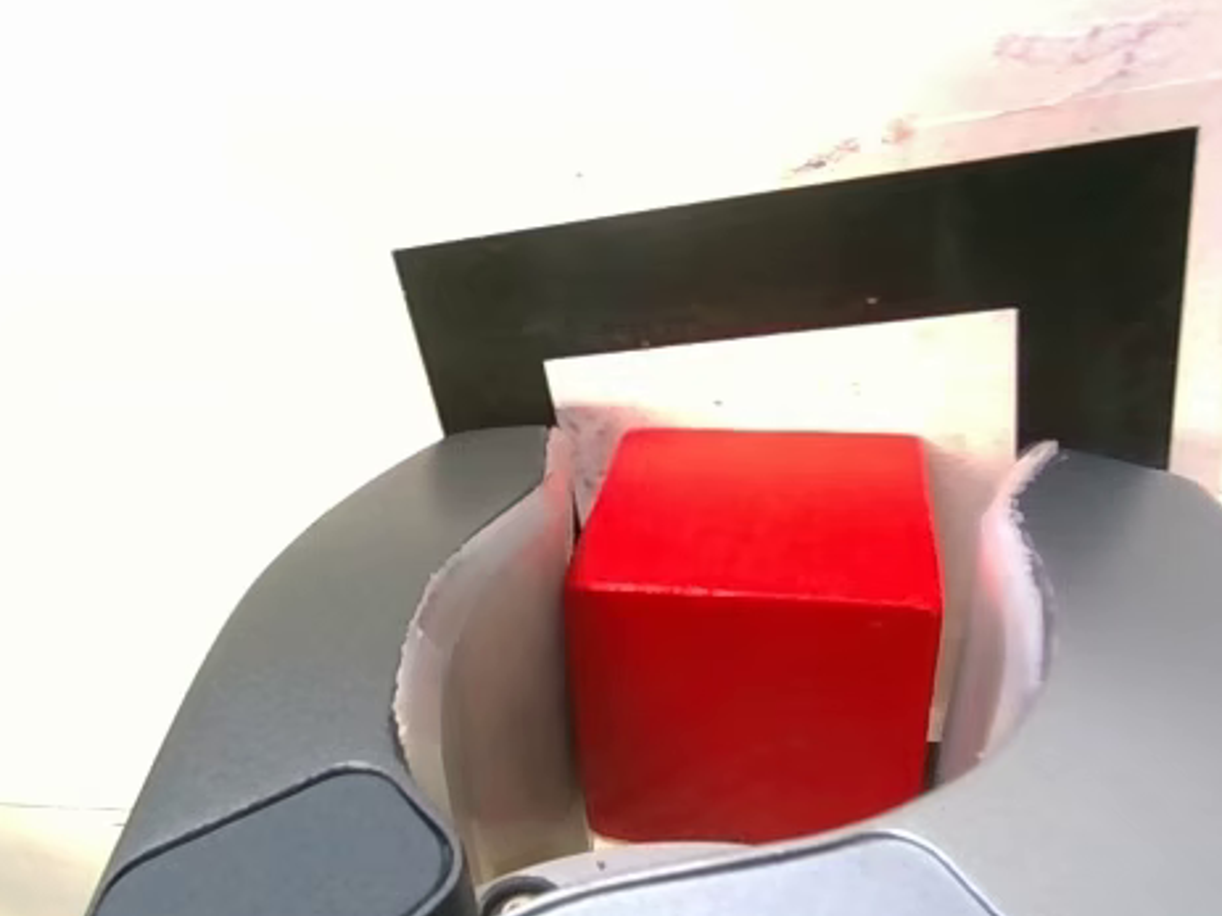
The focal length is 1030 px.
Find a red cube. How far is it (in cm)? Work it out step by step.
Position in the image: (753, 629)
Edges: (565, 632), (937, 640)
Apparent size = √((937 − 565)² + (640 − 632)²) = 372 px
True size ≈ 3.9 cm
Depth = focal length × true size / apparent size = 1030 × 3.9 / 372 = 10.8 cm
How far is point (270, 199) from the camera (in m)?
0.142
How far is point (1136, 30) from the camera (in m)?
0.108
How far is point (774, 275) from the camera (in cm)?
13.1
